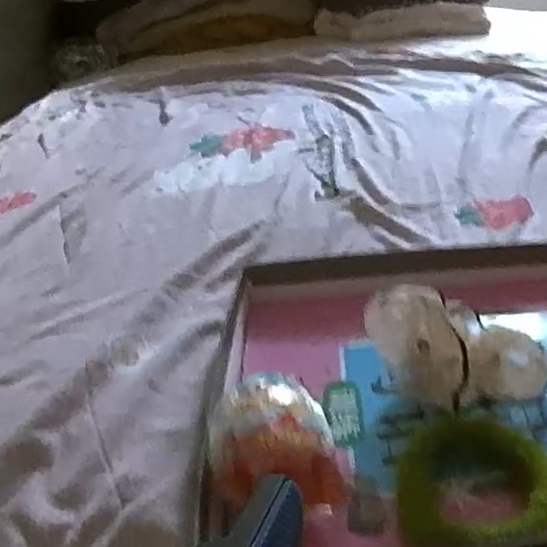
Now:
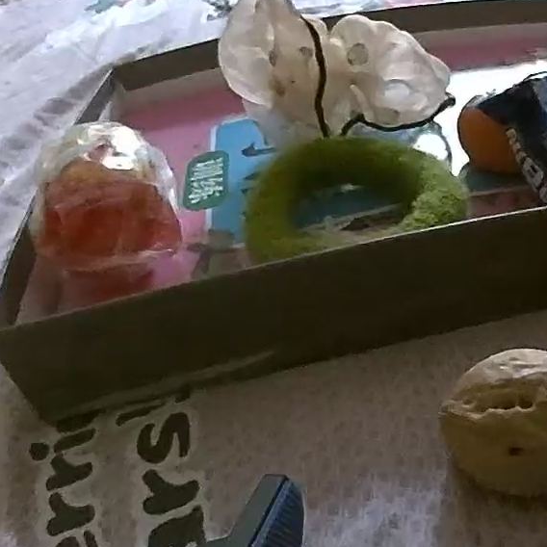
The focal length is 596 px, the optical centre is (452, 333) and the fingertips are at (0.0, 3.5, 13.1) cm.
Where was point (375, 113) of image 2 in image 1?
[495, 395]
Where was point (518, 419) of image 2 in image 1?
out of view
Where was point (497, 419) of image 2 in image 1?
out of view
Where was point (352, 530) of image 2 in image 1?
out of view
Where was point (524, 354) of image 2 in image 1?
out of view
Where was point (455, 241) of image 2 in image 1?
out of view
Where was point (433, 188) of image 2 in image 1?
[543, 484]
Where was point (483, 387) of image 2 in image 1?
out of view
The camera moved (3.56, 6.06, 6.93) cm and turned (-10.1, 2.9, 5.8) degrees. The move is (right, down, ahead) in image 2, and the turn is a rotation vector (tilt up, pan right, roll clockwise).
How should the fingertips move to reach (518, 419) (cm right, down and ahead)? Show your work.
In image 1: out of view, so can't triangulate
Estimated depth ≈ 12.0 cm
Right of the camera = (x - centre x) · depth / focal length = (518 - 452) · 12.0 / 596 = 1.3 cm
Down from the camera = (y - centre y) · depth / focal length = (419 - 333) · 12.0 / 596 = 1.7 cm
Offset = (right, down, depth) - fingertips = (1.3, 1.7, 12.0) - (0.0, 3.5, 13.1) = (1.3, -1.8, -1.1) cm
Between the fingers? no
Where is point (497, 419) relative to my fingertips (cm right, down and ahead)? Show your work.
In image 1: out of view, so can't triangulate
Estimated depth ≈ 12.1 cm
Right of the camera = (x - centre x) · depth / focal length = (497 - 452) · 12.1 / 596 = 0.9 cm
Down from the camera = (y - centre y) · depth / focal length = (419 - 333) · 12.1 / 596 = 1.7 cm
Offset = (right, down, depth) - fingertips = (0.9, 1.7, 12.1) - (0.0, 3.5, 13.1) = (0.9, -1.8, -1.0) cm
Between the fingers? no
